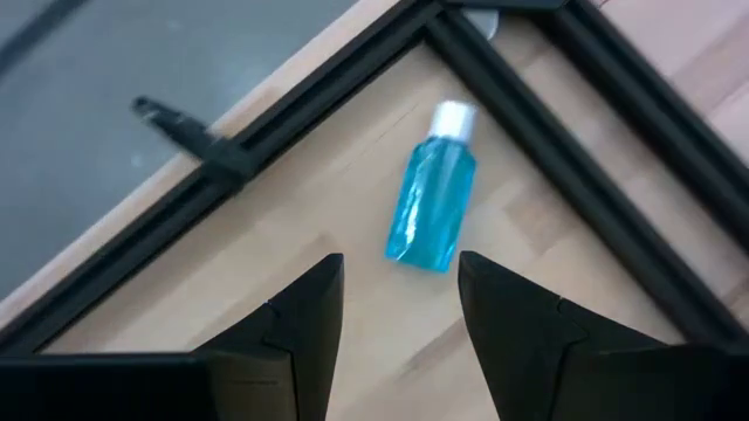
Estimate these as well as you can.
Depth of the white cap at (453, 116) from the viewer?
a. 21cm
b. 53cm
c. 13cm
d. 33cm
a
Is the blue bottle at (435, 191) leftwards compared to the claw?
a. No
b. Yes
a
How far sideways must you move the gripper to be aligned with the white cap at (453, 116)?
a. right 3cm
b. left 3cm
a
